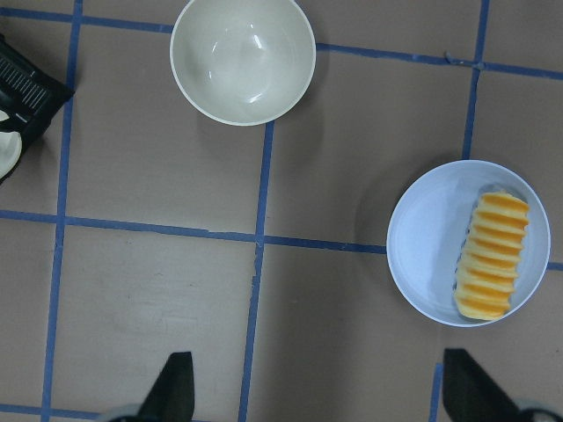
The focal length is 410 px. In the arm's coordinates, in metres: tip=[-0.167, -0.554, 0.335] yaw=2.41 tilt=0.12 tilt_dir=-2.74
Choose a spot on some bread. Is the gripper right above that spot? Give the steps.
Bread: at (486, 272)
Spot straight below the gripper: (282, 258)
Gap right in the picture ≈ 0.230 m
Gap up in the picture ≈ -0.018 m
Picture right, in the arm's axes = (cos(yaw), sin(yaw)) = (cos(2.41), sin(2.41)) = (-0.744, 0.668)
Picture up, in the arm's axes = (-sin(yaw), cos(yaw)) = (-0.668, -0.744)
Move = gap right * picture right + gap up * picture up = 0.230 * (-0.744, 0.668) + (-0.018) * (-0.668, -0.744) = (-0.159, 0.167) m
New position = tip + move = (-0.167, -0.554) + (-0.159, 0.167) = (-0.326, -0.387) m
Length of the move = sqrt((-0.159)^2 + 0.167^2) = 0.231 m
Lined up (within 0.02 m)? 0.231 >= 0.02, so no
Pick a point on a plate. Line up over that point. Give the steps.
Plate: at (428, 224)
Spot straight below the gripper: (282, 258)
Gap right in the picture ≈ 0.180 m
Gap up in the picture ≈ 0.037 m
Picture right, in the arm's axes = (cos(yaw), sin(yaw)) = (cos(2.41), sin(2.41)) = (-0.744, 0.668)
Picture up, in the arm's axes = (-sin(yaw), cos(yaw)) = (-0.668, -0.744)
Move = gap right * picture right + gap up * picture up = 0.180 * (-0.744, 0.668) + 0.037 * (-0.668, -0.744) = (-0.159, 0.093) m
New position = tip + move = (-0.167, -0.554) + (-0.159, 0.093) = (-0.326, -0.461) m
Length of the move = sqrt((-0.159)^2 + 0.093^2) = 0.184 m
Lined up before the move (within 0.02 m)? 0.184 >= 0.02, so no
